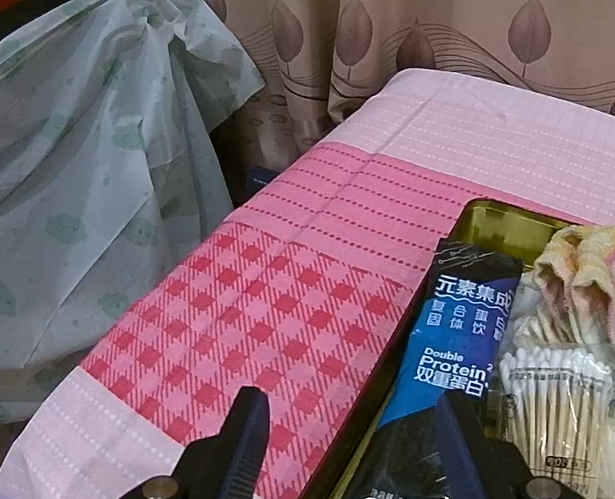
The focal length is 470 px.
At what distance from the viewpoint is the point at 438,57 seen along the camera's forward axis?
55.0 cm

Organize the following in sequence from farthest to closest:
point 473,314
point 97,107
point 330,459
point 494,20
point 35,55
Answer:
point 97,107 > point 35,55 > point 494,20 > point 473,314 > point 330,459

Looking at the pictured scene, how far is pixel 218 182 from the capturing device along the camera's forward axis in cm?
87.2

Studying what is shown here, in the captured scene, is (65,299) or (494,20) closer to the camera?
(494,20)

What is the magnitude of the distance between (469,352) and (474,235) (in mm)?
119

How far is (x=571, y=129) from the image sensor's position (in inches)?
16.52

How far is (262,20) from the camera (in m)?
0.667

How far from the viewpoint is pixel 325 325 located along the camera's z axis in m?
0.285

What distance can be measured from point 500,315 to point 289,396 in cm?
12.2

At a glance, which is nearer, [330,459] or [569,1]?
[330,459]

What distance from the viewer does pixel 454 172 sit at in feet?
1.262

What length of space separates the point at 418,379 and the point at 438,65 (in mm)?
488

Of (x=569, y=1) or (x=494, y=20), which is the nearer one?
(x=569, y=1)

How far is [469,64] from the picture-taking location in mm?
526

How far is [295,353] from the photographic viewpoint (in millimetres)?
272

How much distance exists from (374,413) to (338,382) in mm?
64

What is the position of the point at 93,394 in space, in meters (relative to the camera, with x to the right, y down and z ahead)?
(-0.137, 0.089, 0.265)

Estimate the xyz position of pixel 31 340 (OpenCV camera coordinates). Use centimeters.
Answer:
(-42.0, 13.1, 61.4)

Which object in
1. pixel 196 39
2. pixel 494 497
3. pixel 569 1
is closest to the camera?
pixel 494 497

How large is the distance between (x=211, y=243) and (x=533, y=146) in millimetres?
305

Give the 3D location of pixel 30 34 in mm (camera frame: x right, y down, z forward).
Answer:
(-385, -295, 515)

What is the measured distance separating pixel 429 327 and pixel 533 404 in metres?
0.060

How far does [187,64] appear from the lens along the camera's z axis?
750 millimetres
